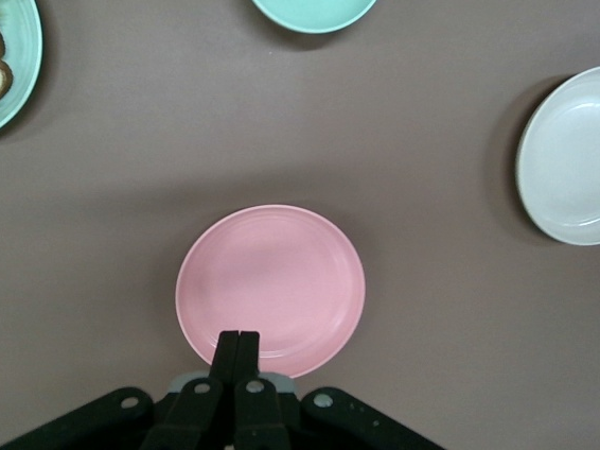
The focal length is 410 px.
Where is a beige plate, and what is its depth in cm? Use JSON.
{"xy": [562, 159], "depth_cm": 45.7}
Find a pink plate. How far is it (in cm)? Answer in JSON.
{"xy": [271, 289], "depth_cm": 44.7}
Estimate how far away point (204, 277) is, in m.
0.43
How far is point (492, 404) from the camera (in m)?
0.52
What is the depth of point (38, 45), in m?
0.36
